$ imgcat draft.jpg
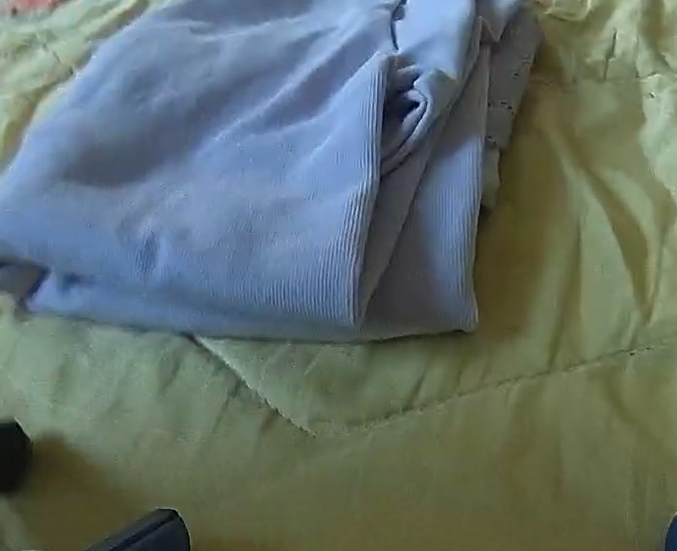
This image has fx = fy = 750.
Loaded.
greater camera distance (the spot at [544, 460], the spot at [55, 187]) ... The spot at [55, 187].
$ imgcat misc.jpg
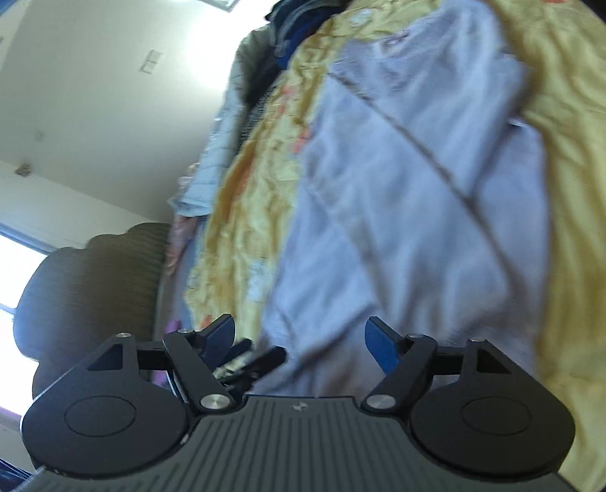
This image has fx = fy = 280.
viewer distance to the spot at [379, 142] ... 262 mm.
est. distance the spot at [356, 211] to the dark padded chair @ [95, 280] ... 1642 mm.
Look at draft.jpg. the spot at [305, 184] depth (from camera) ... 194 mm.
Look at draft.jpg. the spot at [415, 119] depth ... 200 mm.
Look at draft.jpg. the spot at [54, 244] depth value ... 185 mm.
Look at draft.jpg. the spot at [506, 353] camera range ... 179 mm.
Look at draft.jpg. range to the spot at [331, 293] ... 165 mm.
